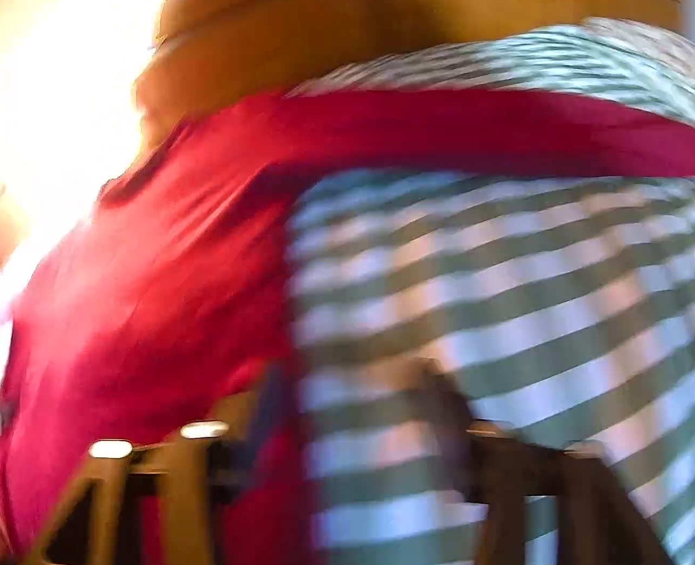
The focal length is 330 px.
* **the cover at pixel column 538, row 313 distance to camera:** 136 mm
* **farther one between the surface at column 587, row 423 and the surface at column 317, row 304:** the surface at column 317, row 304
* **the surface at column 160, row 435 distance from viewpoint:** 136 mm
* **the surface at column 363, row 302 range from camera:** 164 mm
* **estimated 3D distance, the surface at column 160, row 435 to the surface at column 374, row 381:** 111 mm
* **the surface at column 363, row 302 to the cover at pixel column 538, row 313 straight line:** 85 mm
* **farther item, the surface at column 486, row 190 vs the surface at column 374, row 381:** the surface at column 486, row 190
